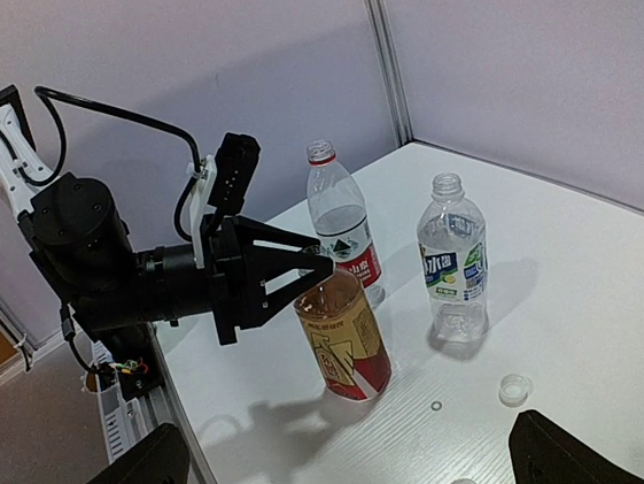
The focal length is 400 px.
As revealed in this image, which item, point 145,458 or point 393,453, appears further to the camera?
point 393,453

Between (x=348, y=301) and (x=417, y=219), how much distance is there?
0.35 m

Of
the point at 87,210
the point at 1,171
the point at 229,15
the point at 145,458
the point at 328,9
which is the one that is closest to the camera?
the point at 145,458

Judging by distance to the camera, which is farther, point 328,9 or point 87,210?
point 328,9

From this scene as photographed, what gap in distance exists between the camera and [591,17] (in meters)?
0.43

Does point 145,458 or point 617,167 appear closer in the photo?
point 145,458

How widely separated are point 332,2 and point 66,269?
0.83 m

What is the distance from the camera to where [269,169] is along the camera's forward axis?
0.86m

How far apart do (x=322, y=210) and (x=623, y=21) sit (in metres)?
0.52

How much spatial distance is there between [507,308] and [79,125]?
2.468 feet

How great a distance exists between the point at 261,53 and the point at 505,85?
1.624 ft

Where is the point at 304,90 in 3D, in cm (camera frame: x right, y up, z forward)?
(-3.9, 33.9, 84.1)

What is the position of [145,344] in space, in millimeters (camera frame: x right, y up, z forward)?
(-277, -160, 564)

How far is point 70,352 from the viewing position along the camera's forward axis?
0.65m

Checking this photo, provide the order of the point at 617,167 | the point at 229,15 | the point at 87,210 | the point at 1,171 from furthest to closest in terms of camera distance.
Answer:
the point at 229,15
the point at 617,167
the point at 1,171
the point at 87,210

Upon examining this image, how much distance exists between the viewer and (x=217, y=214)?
11.05 inches

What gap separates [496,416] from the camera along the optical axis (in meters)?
0.34

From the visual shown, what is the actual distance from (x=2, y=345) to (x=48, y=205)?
27.87 inches

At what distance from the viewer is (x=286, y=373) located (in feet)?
1.58

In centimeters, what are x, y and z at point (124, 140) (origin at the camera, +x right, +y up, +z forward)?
(-37.4, 19.0, 66.8)

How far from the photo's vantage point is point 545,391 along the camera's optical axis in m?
0.34

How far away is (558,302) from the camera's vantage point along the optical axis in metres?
0.42

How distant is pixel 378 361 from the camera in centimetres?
39.4
